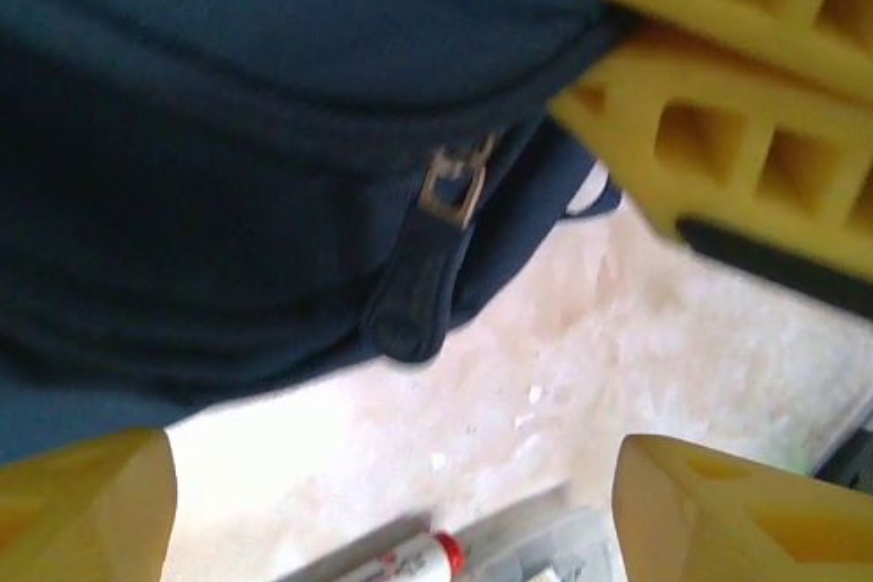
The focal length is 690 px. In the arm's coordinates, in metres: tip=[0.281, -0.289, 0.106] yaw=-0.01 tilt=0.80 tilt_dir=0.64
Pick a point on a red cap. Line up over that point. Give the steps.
Red cap: at (445, 538)
Where the gripper would land: (151, 354)
Offset right in the picture ≈ 0.087 m
Offset up in the picture ≈ -0.066 m
Picture right, in the arm's axes = (cos(yaw), sin(yaw)) = (cos(-0.01), sin(-0.01)) = (1.000, -0.010)
Picture up, in the arm's axes = (-sin(yaw), cos(yaw)) = (0.010, 1.000)
Move = offset right * picture right + offset up * picture up = 0.087 * (1.000, -0.010) + (-0.066) * (0.010, 1.000) = (0.086, -0.067) m
Goal = tip + move = (0.281, -0.289) + (0.086, -0.067) = (0.367, -0.356) m
Length of the move = sqrt(0.086^2 + (-0.067)^2) = 0.109 m
Lined up already (within 0.02 m)? 0.109 >= 0.02, so no
